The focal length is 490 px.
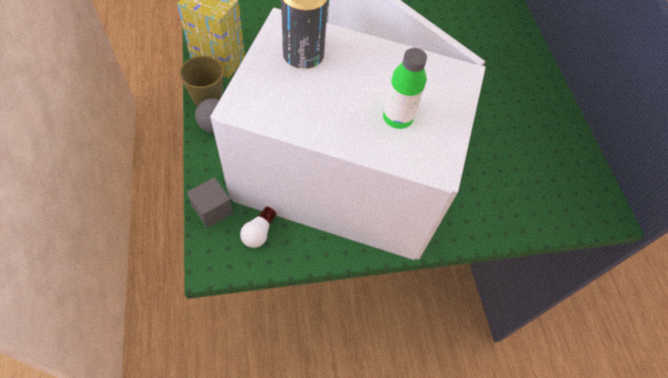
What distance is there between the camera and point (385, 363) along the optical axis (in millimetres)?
1600

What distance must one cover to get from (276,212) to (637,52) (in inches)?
28.75

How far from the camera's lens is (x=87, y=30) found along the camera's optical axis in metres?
1.530

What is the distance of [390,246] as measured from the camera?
34.32 inches

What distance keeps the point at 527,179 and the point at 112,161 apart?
1311mm

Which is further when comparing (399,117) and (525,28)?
(525,28)

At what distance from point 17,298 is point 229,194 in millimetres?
473

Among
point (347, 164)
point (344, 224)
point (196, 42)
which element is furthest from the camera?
point (196, 42)

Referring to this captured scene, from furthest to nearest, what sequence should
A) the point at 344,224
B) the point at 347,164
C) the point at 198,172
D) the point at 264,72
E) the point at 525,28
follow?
1. the point at 525,28
2. the point at 198,172
3. the point at 344,224
4. the point at 264,72
5. the point at 347,164

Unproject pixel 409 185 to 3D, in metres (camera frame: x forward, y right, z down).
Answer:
(0.693, 0.106, -0.005)

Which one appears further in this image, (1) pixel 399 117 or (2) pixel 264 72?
(2) pixel 264 72

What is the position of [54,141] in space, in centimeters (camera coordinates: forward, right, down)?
(120.6, -68.2, -11.6)

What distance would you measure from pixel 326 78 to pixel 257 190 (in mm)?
227

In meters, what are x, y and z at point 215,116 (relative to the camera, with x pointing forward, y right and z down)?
(0.712, -0.171, -0.105)

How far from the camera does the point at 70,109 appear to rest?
1.328 meters

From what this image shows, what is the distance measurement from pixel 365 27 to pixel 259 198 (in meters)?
0.393

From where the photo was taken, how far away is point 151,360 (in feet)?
5.103

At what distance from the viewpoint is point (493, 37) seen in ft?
3.909

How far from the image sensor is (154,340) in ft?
5.203

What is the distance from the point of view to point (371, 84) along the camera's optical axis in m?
0.764

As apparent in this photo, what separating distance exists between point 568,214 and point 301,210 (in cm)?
51.9

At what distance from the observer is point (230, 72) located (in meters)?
1.063

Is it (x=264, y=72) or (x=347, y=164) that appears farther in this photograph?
(x=264, y=72)
